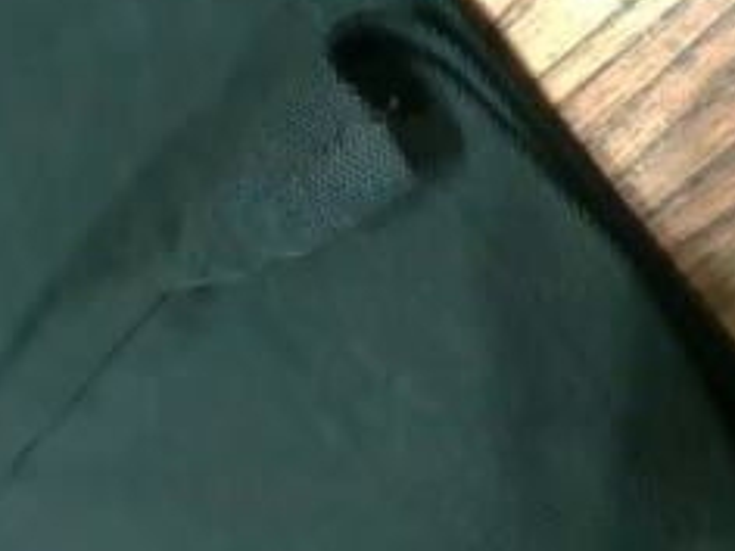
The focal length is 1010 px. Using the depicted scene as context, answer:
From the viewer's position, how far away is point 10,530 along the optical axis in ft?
0.89

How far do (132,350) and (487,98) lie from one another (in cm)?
10.3

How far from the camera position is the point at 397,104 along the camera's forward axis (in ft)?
0.48

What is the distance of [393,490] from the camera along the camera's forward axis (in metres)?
0.18

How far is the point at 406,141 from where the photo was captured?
0.15 meters

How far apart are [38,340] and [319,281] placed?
0.284ft

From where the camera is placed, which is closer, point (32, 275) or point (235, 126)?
point (235, 126)

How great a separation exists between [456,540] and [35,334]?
106 mm

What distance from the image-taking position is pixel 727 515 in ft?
0.47

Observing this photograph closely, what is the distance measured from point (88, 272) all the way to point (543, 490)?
0.332 feet

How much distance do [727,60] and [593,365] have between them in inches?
1.91

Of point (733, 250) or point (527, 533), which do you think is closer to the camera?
point (733, 250)

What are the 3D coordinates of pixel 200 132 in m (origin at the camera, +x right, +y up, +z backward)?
(-0.028, 0.024, -0.172)

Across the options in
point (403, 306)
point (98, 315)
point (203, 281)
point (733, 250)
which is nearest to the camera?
point (733, 250)

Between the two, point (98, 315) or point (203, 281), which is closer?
point (203, 281)

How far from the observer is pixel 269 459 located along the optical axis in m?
0.20

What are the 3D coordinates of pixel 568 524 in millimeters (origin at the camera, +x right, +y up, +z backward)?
(32, -40, -161)

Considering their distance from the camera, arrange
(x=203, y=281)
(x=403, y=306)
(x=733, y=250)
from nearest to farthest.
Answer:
(x=733, y=250) < (x=403, y=306) < (x=203, y=281)

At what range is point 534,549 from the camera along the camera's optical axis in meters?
0.17

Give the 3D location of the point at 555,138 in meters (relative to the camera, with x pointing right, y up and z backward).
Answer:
(0.026, 0.018, -0.135)

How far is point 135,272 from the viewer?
7.75 inches

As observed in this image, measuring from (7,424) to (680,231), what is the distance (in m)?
0.18

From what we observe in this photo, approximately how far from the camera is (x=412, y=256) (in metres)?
0.16
